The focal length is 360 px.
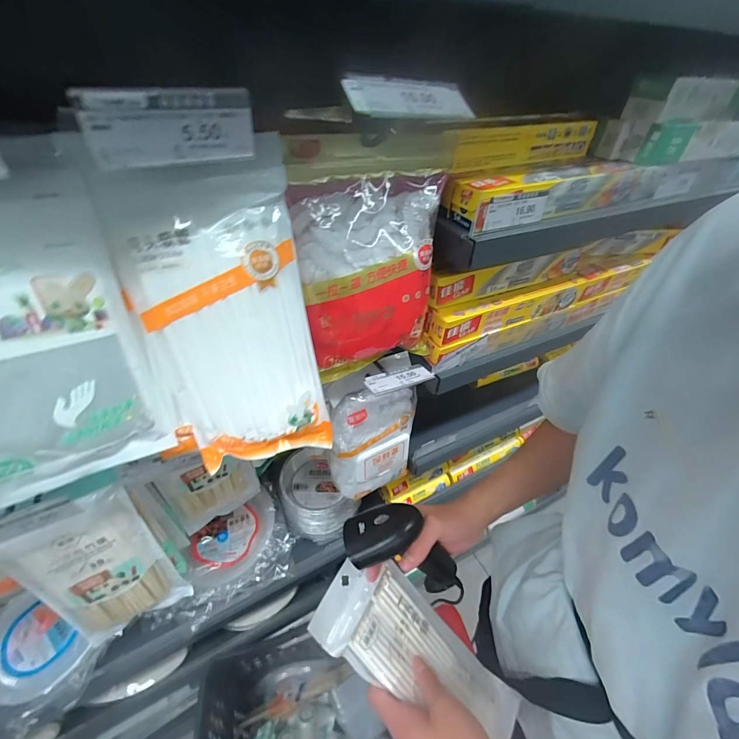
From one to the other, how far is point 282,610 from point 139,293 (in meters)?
0.917

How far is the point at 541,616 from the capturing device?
0.430 m

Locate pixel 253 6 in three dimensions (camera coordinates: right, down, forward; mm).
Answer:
(-97, -304, 301)

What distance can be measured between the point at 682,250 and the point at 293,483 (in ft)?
2.571

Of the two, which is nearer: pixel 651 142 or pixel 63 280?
pixel 63 280

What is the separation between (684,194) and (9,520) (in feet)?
3.231

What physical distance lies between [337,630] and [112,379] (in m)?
0.341

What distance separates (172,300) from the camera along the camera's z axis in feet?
1.064

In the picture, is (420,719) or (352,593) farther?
(352,593)

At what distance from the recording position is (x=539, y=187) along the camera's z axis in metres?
0.431

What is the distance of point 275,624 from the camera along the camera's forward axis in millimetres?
924

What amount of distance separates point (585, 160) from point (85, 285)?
65.8cm

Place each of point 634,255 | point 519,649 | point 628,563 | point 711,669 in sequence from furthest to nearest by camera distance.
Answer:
point 634,255, point 519,649, point 628,563, point 711,669

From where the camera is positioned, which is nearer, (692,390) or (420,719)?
(692,390)

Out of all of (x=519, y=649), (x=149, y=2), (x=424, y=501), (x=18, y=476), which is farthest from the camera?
(x=424, y=501)

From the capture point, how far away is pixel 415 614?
43.1 centimetres

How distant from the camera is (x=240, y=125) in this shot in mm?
255

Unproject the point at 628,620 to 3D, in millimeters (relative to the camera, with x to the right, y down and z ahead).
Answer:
(212, 205, 293)

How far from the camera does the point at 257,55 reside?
0.382m

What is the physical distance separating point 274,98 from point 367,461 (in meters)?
0.545

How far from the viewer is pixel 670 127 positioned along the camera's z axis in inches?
19.30

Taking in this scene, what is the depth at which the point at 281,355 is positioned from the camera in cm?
37.5

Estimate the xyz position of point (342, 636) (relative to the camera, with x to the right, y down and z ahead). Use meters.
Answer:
(-0.029, 0.284, 0.381)
